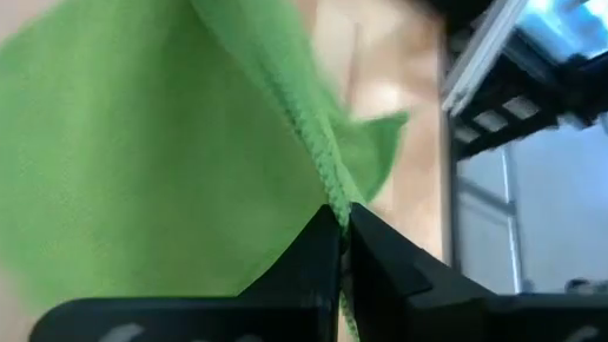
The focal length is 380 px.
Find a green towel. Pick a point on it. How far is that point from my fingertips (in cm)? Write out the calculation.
Where the fingertips would meet: pixel (339, 221), depth ≈ 11.0 cm
Green towel: pixel (144, 144), depth ≈ 19.3 cm
Ahead = object depth - fingertip depth = 19.3 - 11.0 = 8.3 cm
Right of the fingertips ≈ -9.1 cm
Down from the fingertips ≈ -2.4 cm
Straight-line distance = √(ahead² + right² + down²) = √(8.3² + (-9.1)² + (-2.4)²) = 12.5 cm
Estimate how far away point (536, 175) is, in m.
2.069
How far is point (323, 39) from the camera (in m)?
0.294
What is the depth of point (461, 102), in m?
0.353
